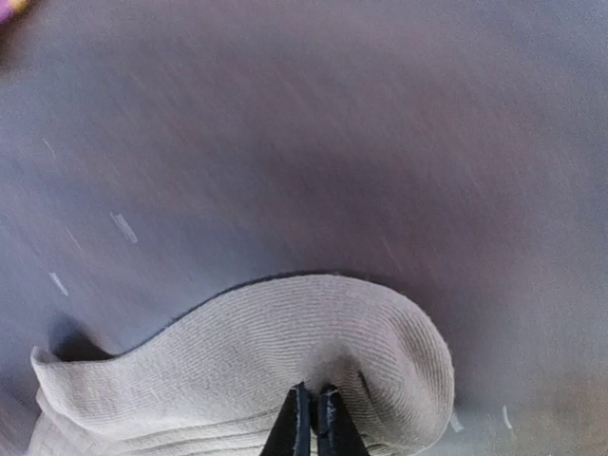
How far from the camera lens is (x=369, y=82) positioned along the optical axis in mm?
86

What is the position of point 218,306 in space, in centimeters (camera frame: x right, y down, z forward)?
(-2.8, 2.5, 9.5)

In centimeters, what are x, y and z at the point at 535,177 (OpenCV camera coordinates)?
(7.0, -1.5, 8.2)

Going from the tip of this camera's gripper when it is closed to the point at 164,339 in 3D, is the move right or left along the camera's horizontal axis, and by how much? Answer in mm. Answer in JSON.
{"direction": "left", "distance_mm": 51}

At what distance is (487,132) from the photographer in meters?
0.083

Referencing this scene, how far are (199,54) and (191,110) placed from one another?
0.065 feet

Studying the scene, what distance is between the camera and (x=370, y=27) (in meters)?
0.084

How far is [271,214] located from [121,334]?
0.248 feet

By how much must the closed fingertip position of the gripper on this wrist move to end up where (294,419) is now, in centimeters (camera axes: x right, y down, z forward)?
(-0.5, -0.6, -2.1)

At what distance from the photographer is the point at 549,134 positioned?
8.0 cm

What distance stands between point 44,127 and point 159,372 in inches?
4.43

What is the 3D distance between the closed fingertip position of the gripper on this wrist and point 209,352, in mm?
37

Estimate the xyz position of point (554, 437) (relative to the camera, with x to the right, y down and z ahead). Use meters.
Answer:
(0.103, 0.088, 0.087)

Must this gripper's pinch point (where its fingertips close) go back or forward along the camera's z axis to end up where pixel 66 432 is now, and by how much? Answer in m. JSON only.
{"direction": "forward", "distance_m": 0.019}

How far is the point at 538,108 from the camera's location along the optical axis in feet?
0.262

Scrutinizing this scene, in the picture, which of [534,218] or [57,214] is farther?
[57,214]

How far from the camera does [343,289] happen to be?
0.294 ft

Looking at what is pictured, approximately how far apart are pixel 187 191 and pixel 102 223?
39 mm

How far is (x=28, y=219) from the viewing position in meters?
0.106

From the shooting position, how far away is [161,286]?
99 millimetres

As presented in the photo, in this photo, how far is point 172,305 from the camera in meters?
0.099

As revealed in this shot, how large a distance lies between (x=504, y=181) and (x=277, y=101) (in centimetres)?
7.2

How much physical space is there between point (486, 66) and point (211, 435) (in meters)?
0.160
